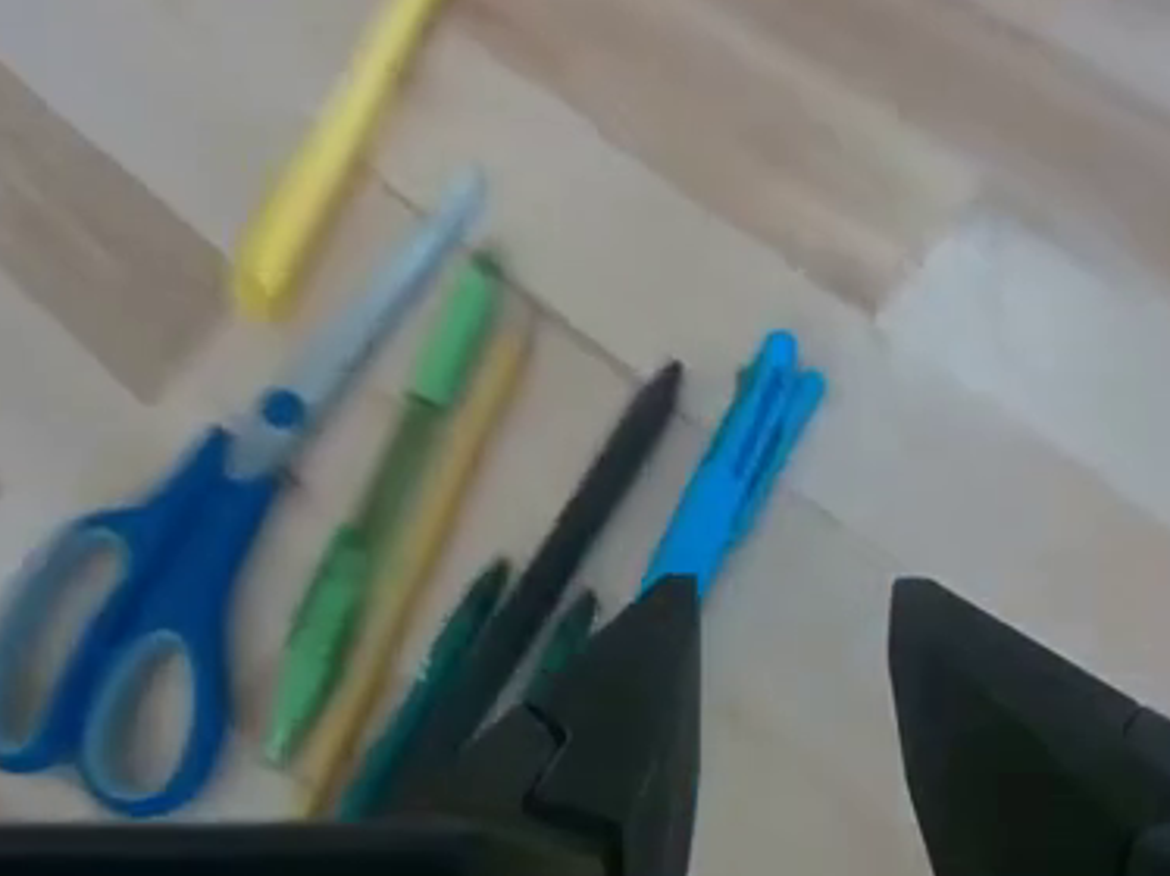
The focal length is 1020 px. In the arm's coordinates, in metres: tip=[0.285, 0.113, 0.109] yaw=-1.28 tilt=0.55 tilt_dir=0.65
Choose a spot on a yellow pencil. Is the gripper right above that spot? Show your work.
Yellow pencil: at (436, 508)
Going straight down, the gripper lands at: (864, 608)
Offset right in the image ≈ -0.106 m
Offset up in the image ≈ 0.026 m
Image right, in the arm's axes = (cos(yaw), sin(yaw)) = (cos(-1.28), sin(-1.28)) = (0.287, -0.958)
Image up, in the arm's axes = (-sin(yaw), cos(yaw)) = (0.958, 0.287)
Move = offset right · image right + offset up · image up = -0.106 · (0.287, -0.958) + 0.026 · (0.958, 0.287) = (-0.006, 0.109) m
Target = tip + move = (0.285, 0.113) + (-0.006, 0.109) = (0.279, 0.222) m
Length of the move = √((-0.006)² + 0.109²) = 0.109 m
Lined up (within 0.02 m)? 0.109 ≥ 0.02, so no
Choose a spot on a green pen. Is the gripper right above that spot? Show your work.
Green pen: at (355, 555)
Going straight down, the gripper lands at: (864, 608)
Offset right in the image ≈ -0.127 m
Offset up in the image ≈ 0.013 m
Image right, in the arm's axes = (cos(yaw), sin(yaw)) = (cos(-1.28), sin(-1.28)) = (0.287, -0.958)
Image up, in the arm's axes = (-sin(yaw), cos(yaw)) = (0.958, 0.287)
Move = offset right · image right + offset up · image up = -0.127 · (0.287, -0.958) + 0.013 · (0.958, 0.287) = (-0.024, 0.125) m
Target = tip + move = (0.285, 0.113) + (-0.024, 0.125) = (0.261, 0.238) m
Length of the move = √((-0.024)² + 0.125²) = 0.127 m
Lined up (within 0.02 m)? 0.127 ≥ 0.02, so no
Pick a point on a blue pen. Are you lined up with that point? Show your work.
Blue pen: at (777, 402)
Going straight down, the gripper lands at: (864, 608)
Offset right in the image ≈ -0.019 m
Offset up in the image ≈ 0.047 m
Image right, in the arm's axes = (cos(yaw), sin(yaw)) = (cos(-1.28), sin(-1.28)) = (0.287, -0.958)
Image up, in the arm's axes = (-sin(yaw), cos(yaw)) = (0.958, 0.287)
Move = offset right · image right + offset up · image up = -0.019 · (0.287, -0.958) + 0.047 · (0.958, 0.287) = (0.040, 0.032) m
Target = tip + move = (0.285, 0.113) + (0.040, 0.032) = (0.325, 0.145) m
Length of the move = √(0.040² + 0.032²) = 0.051 m
Lined up (within 0.02 m)? 0.051 ≥ 0.02, so no
